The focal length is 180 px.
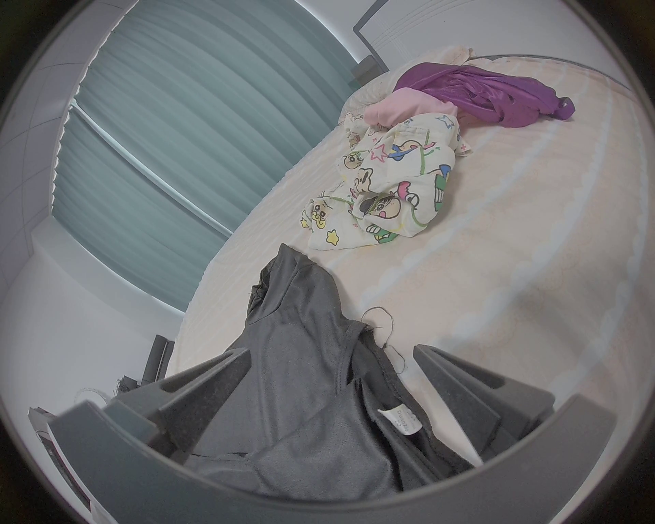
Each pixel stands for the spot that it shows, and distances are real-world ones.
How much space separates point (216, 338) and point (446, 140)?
595 millimetres

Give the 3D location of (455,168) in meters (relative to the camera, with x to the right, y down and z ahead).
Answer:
(0.165, -0.120, 0.181)

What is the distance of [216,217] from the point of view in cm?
145.7

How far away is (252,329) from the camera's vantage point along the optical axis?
0.910ft

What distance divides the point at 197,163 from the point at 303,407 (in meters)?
1.734

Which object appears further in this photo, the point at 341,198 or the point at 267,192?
the point at 267,192

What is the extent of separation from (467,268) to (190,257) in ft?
7.259

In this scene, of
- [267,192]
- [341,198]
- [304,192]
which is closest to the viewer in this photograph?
[341,198]

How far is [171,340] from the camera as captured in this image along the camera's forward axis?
1.690 m

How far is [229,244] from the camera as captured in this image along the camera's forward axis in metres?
1.098

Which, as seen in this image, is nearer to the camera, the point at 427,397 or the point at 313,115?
the point at 427,397

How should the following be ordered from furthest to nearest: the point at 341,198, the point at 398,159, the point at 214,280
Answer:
the point at 214,280 > the point at 341,198 > the point at 398,159

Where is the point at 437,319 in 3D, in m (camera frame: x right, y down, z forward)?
(0.086, 0.045, 0.122)

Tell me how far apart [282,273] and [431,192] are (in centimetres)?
25.3

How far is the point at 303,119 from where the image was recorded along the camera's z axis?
1.145 metres

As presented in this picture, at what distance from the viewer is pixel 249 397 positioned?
7.57 inches

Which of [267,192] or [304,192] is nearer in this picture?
[304,192]

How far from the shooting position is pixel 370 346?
0.459 feet

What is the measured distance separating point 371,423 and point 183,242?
212.1cm

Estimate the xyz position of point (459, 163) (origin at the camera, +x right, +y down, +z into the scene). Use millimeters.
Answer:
(173, -128, 181)

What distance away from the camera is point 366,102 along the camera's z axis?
62.0cm

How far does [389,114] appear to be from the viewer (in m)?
0.181

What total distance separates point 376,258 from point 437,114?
7.51 inches
